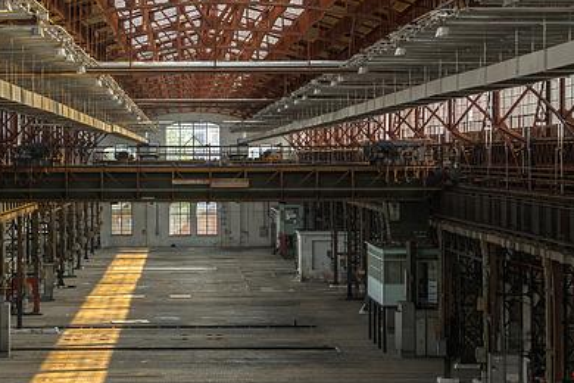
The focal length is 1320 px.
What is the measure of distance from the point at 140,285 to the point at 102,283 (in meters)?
2.24

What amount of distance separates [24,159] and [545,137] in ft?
58.8

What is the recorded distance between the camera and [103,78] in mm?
50153

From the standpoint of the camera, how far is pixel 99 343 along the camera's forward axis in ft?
150

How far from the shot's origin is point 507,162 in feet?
140

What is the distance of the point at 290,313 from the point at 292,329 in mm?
5327

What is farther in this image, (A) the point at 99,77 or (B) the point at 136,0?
(B) the point at 136,0

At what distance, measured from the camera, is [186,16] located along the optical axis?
215ft

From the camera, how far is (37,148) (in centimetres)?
4554

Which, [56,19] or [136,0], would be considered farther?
[136,0]

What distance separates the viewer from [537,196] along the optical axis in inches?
1149

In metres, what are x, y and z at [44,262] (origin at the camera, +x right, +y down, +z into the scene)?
(-11.68, 3.46, 63.33)

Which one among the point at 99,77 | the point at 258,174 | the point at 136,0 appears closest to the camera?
the point at 258,174

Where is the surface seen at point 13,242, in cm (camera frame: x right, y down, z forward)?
(-1157, 217, 5549)

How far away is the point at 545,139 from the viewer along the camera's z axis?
1659 inches

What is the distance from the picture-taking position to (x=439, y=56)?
35.0 metres

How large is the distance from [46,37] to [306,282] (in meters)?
41.5

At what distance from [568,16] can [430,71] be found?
14.0 m

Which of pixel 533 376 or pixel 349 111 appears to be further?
pixel 349 111

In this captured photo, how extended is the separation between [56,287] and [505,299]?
35.9 metres

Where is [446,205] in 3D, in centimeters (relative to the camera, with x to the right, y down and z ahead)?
(466, 40, 3925)

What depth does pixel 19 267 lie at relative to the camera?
50452 mm

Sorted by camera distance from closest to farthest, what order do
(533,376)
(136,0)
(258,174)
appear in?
(533,376)
(258,174)
(136,0)
